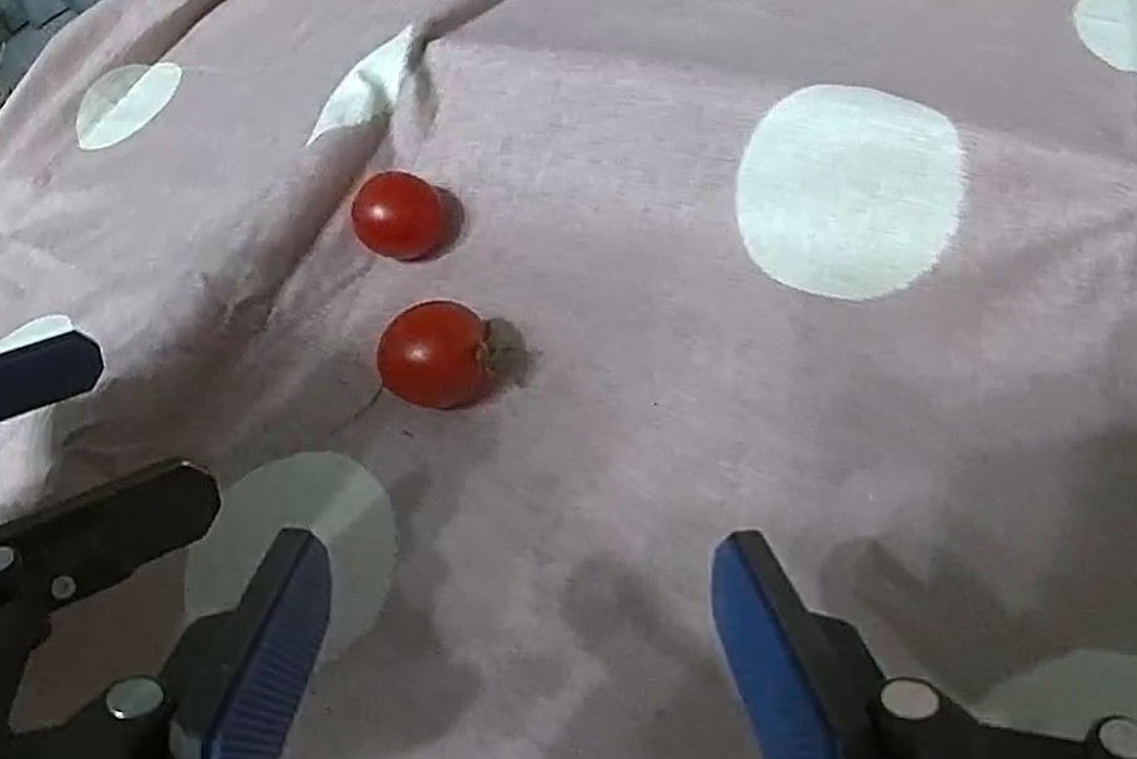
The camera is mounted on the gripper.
Does the bright red tomato @ (400, 216) measure less than 6 cm from side to side?
yes
Along the viewing direction, how far away is the bright red tomato @ (400, 216), in centimetres?
~24.5 cm
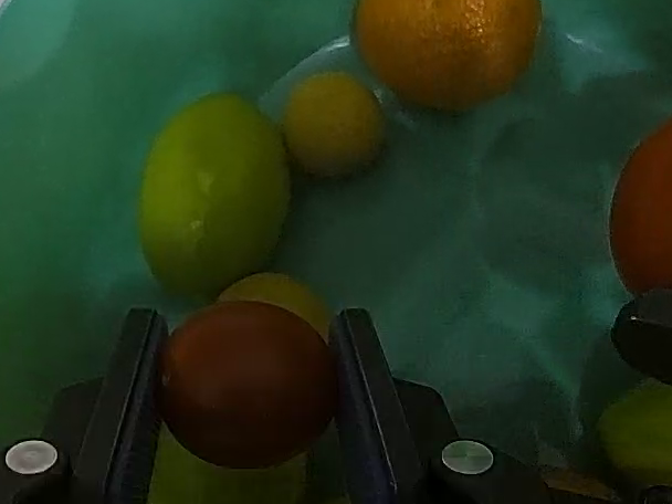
Does the green lemon-shaped fruit @ (216, 168) measure less than 7 cm from side to side?
yes
Along the viewing direction, how far away is the green lemon-shaped fruit @ (216, 168), in centimetres?
~15.5 cm
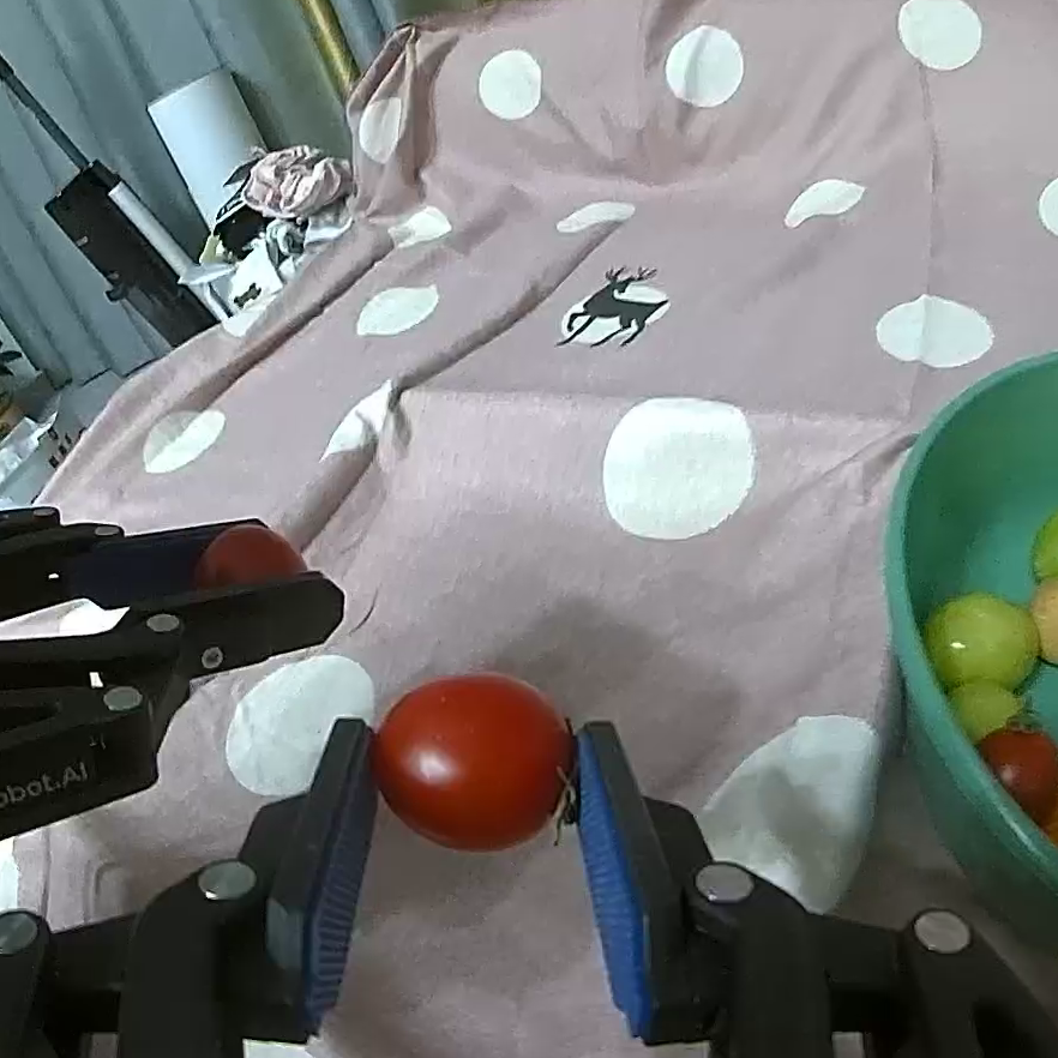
Does the brighter red tomato @ (467, 756) measure less than 1.3 cm from side to side?
no
Along the viewing direction, how far away is the brighter red tomato @ (467, 756), in centimetres?
~10.9 cm
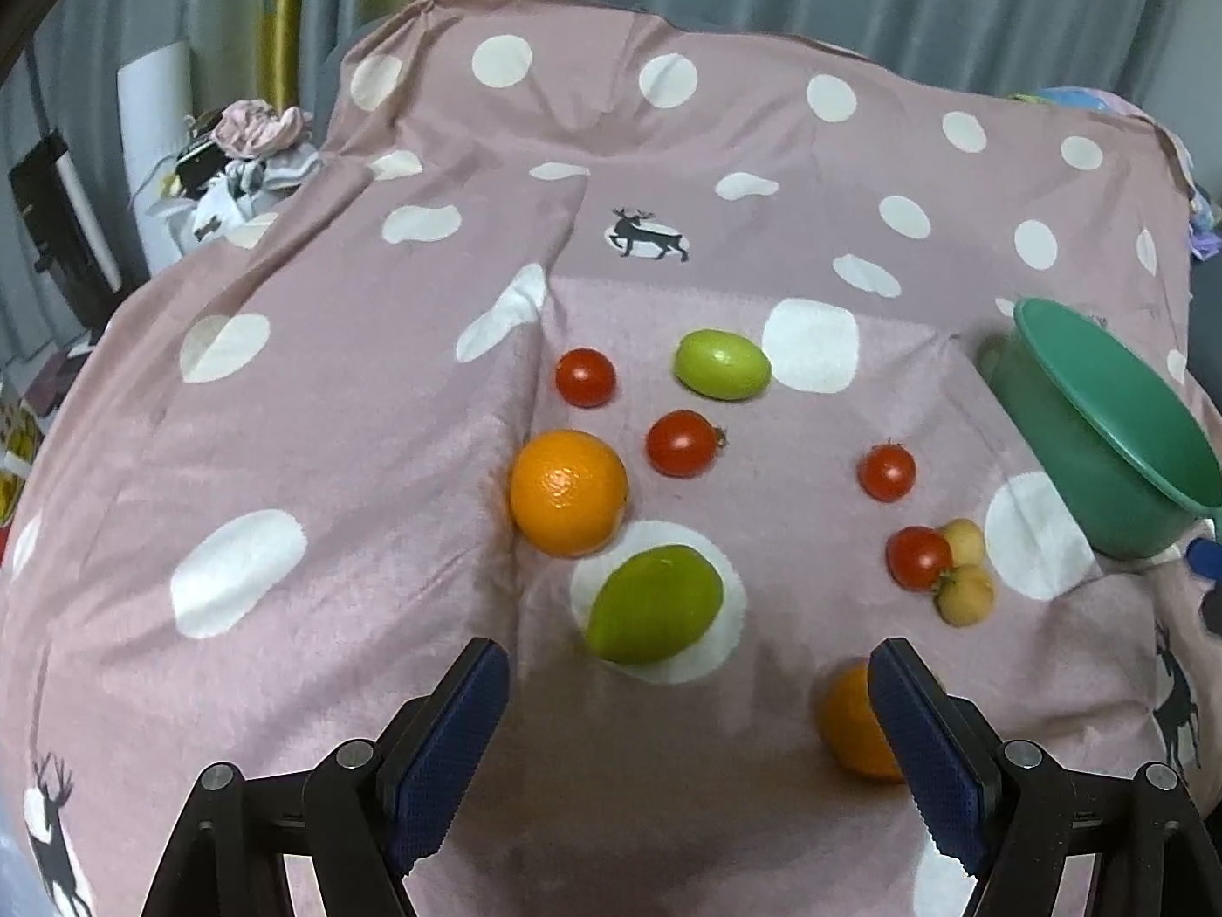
Does the oval green fruit @ (663, 596) measure less than 8 cm from side to side?
yes
Along the viewing direction, how far away is the oval green fruit @ (663, 596), in centimetres?
~16.7 cm
